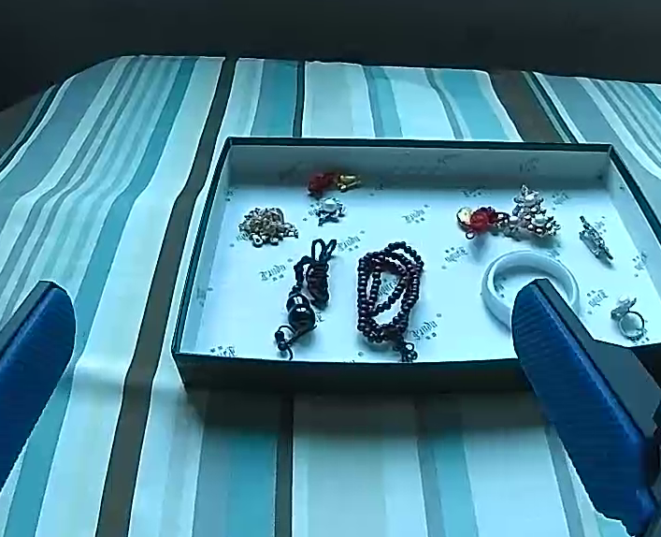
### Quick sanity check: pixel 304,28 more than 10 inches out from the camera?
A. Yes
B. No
A

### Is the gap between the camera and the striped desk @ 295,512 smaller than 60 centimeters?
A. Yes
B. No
A

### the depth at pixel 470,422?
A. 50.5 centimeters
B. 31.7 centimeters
B

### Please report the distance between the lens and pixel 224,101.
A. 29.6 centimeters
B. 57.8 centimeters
B

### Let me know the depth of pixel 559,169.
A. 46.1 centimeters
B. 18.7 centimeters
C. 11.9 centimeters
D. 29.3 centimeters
A

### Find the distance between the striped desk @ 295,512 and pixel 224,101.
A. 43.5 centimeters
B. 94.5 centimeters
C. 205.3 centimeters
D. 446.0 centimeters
A

